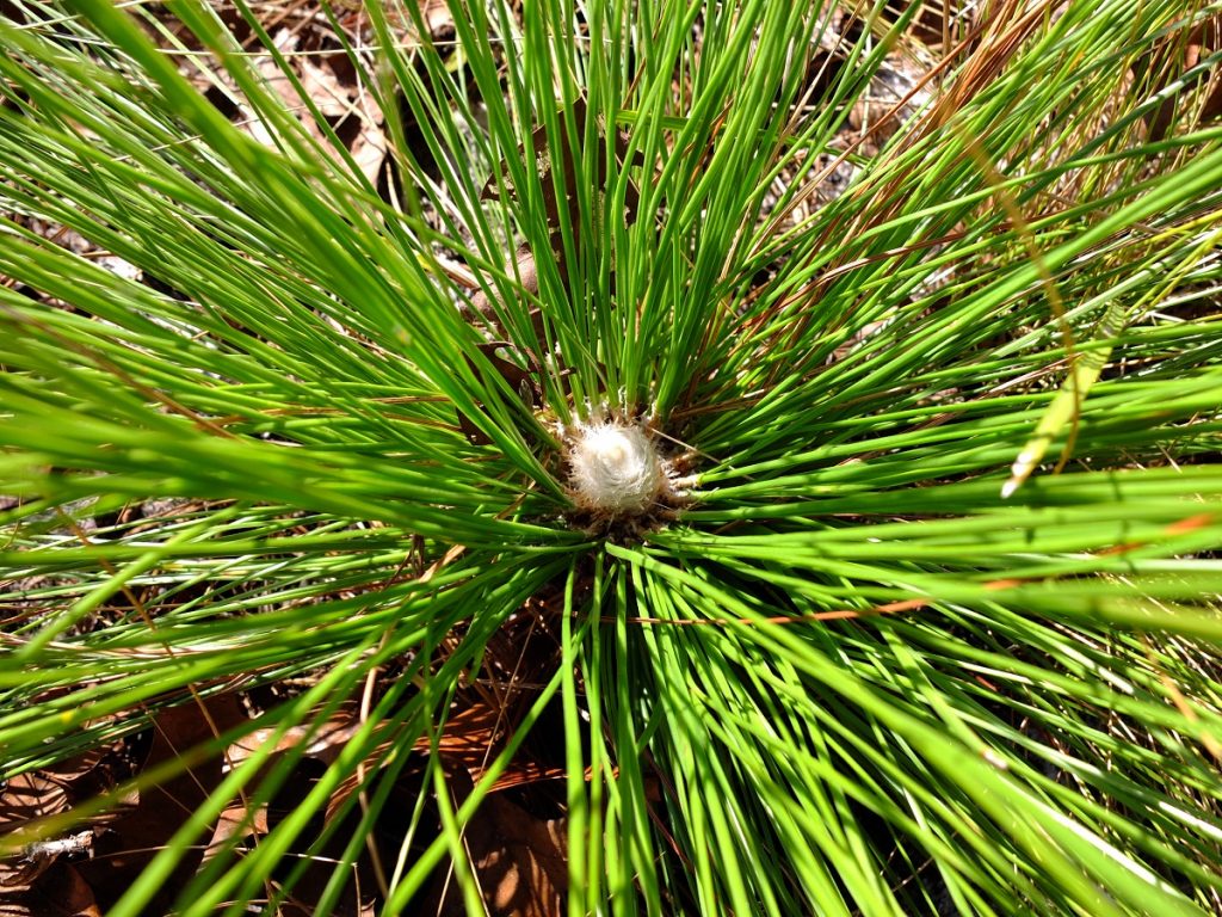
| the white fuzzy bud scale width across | 0.02m. |
